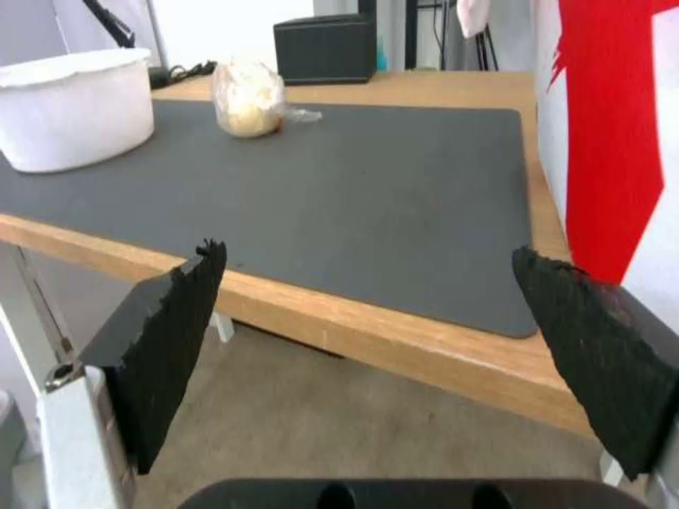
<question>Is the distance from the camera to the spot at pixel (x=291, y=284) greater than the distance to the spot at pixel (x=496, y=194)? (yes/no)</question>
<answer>no</answer>
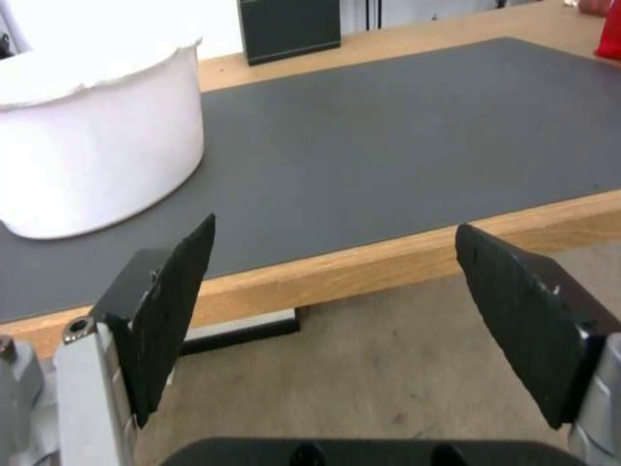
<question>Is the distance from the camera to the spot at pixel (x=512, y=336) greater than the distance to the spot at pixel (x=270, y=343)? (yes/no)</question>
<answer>no</answer>
